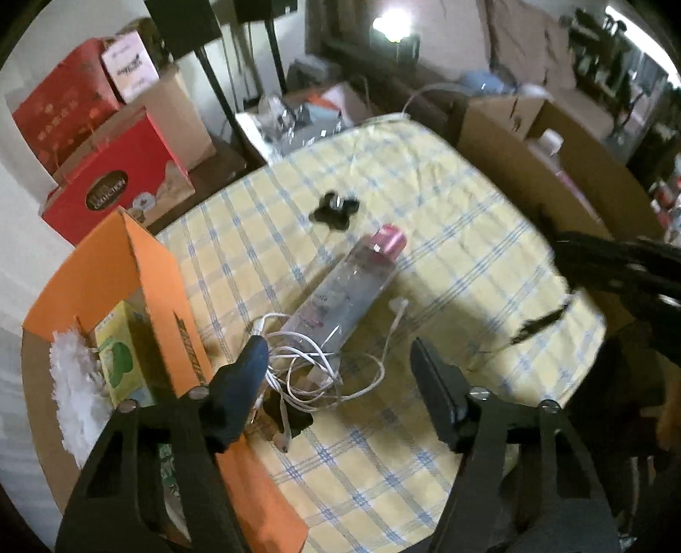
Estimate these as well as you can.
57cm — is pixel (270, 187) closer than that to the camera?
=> yes
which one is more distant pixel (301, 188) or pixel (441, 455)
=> pixel (301, 188)
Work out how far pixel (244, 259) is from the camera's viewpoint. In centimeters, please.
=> 24.4cm
